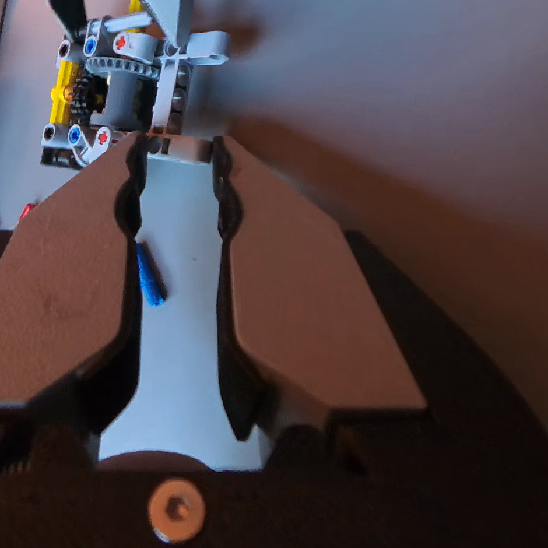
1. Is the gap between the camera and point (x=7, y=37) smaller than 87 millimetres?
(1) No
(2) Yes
1
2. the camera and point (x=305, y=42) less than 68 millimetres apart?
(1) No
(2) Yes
1
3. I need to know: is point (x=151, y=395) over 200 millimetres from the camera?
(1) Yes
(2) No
2
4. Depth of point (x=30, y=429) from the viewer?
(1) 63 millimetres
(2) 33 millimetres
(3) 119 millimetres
1
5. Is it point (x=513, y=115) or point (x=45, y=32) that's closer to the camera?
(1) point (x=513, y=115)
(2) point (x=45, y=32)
1
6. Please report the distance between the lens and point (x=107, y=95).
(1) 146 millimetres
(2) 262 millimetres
1
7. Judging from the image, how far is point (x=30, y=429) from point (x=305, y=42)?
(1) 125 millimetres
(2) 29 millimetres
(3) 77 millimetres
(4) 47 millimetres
1
